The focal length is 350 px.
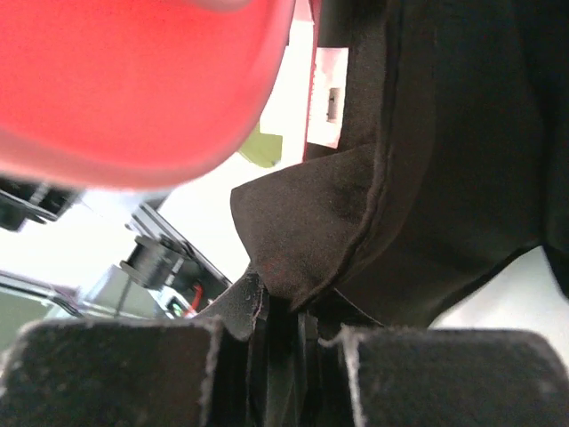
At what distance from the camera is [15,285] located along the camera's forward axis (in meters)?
0.736

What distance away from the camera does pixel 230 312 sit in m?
0.080

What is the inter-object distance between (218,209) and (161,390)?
727 millimetres

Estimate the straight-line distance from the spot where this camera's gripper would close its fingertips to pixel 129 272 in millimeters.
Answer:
490

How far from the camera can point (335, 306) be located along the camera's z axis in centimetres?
8.5

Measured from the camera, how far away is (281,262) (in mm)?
103

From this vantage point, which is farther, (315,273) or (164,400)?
(315,273)

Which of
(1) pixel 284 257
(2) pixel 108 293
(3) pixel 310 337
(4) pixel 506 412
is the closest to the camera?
(4) pixel 506 412

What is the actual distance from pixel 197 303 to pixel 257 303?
23.70 inches

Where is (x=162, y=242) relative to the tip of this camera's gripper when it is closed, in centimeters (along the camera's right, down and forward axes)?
(-23.1, 3.7, 49.5)

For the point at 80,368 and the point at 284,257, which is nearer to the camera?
the point at 80,368

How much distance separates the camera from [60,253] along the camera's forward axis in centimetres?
79.5

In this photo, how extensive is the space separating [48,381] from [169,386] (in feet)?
0.036

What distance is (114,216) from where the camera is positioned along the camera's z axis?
0.855 metres

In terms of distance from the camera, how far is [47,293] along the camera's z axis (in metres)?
0.788

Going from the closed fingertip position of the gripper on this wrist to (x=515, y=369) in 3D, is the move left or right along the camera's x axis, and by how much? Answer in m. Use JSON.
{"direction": "right", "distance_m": 0.023}

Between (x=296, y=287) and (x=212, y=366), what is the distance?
0.061 meters

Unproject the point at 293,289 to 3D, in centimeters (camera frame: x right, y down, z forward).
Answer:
(0.2, 2.1, 9.7)

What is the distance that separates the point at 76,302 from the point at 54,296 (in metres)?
0.049

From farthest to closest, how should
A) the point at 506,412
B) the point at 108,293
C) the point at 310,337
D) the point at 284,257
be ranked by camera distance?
1. the point at 108,293
2. the point at 284,257
3. the point at 310,337
4. the point at 506,412

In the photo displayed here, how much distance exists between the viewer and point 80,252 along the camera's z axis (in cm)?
82.7

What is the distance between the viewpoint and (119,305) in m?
0.896

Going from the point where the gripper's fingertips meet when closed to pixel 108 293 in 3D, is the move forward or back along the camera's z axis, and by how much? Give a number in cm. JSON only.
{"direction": "forward", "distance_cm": 70.6}

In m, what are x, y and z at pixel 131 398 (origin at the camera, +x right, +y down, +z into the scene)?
(-0.014, 0.016, 0.030)

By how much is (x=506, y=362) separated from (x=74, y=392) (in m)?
0.039

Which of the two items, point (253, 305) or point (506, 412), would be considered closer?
point (506, 412)

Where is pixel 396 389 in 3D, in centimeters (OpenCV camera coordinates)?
(1.0, 1.6, 3.1)
